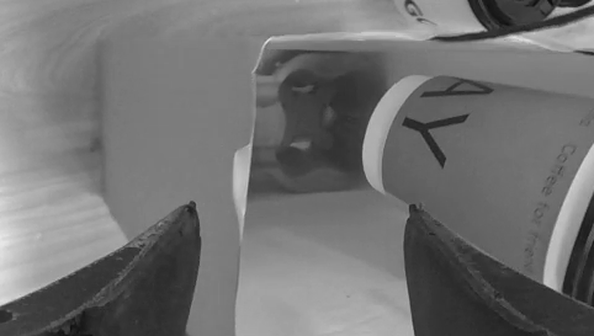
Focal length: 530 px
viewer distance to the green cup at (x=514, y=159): 185 millimetres
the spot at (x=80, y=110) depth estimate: 363 millimetres
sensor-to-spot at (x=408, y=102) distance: 246 millimetres
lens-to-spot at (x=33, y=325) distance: 70 millimetres
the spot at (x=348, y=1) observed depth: 444 millimetres
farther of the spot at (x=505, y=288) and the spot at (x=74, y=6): The spot at (x=74, y=6)
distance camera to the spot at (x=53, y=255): 372 millimetres
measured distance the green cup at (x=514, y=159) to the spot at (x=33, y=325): 161 millimetres
